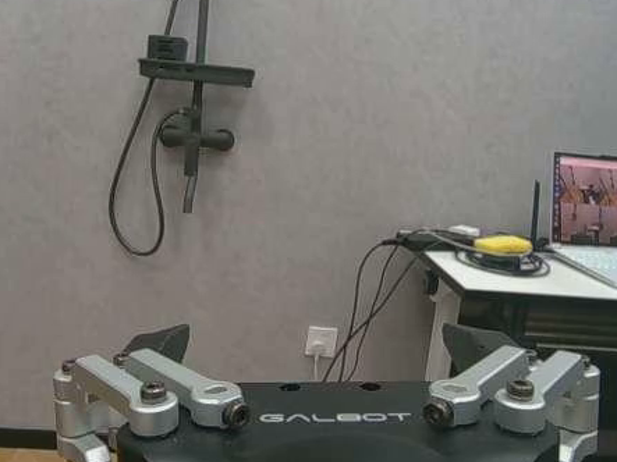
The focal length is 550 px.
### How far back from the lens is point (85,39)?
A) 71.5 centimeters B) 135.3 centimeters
B)

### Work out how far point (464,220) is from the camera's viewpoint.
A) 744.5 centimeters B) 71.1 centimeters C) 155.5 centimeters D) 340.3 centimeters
C)

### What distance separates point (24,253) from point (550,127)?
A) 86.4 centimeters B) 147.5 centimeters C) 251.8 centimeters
B)

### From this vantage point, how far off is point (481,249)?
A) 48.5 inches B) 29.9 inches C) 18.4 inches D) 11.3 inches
A)

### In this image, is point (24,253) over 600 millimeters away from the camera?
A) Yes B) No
A)

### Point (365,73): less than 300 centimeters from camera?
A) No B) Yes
B)

